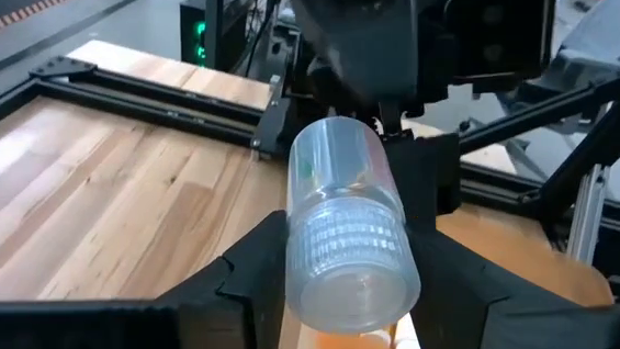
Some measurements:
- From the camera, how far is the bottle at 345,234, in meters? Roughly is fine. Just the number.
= 0.08
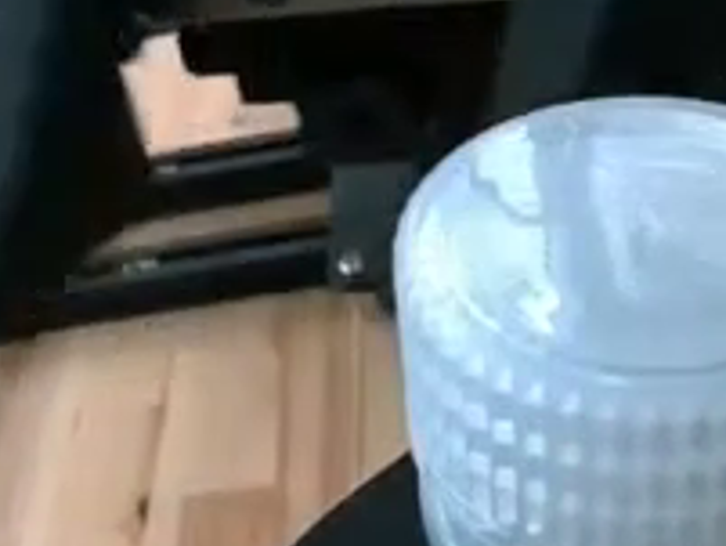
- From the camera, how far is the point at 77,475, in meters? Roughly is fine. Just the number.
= 0.44
